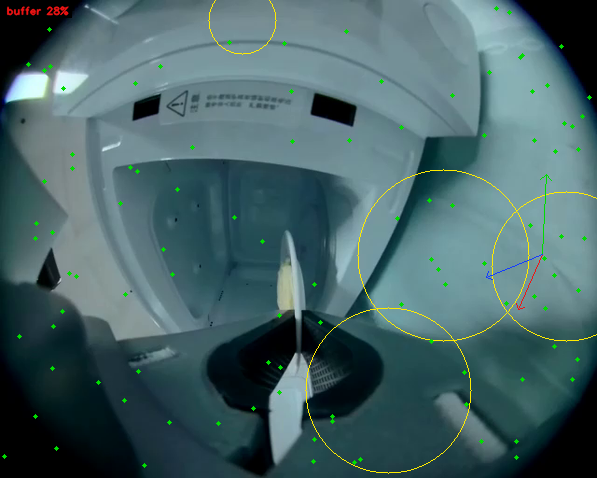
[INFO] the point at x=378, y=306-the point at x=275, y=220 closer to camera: The point at x=378, y=306.
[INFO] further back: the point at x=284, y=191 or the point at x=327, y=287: The point at x=284, y=191.
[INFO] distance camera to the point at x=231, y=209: 31.1 centimeters.
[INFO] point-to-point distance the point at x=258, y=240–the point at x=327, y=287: 26.3 centimeters.
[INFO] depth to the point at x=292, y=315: 9.5 centimeters.
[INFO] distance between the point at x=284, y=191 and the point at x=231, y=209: 13.3 centimeters.
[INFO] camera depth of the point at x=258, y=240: 35.6 centimeters.
